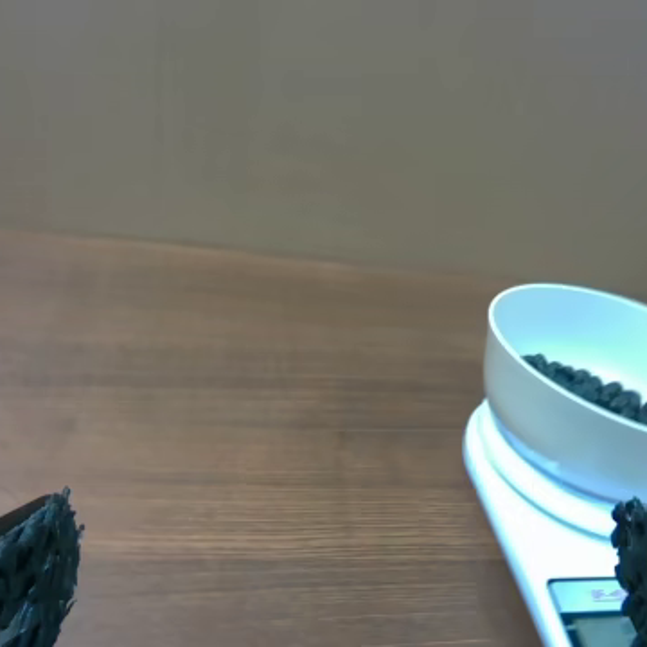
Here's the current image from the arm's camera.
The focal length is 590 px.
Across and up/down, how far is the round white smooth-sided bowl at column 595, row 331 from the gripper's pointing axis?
16.5 cm right and 11.5 cm down
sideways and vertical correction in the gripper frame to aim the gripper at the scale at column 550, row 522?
10.1 cm right and 16.1 cm down
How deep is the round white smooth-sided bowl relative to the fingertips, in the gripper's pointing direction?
29.9 cm
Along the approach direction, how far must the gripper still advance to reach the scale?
16.4 cm
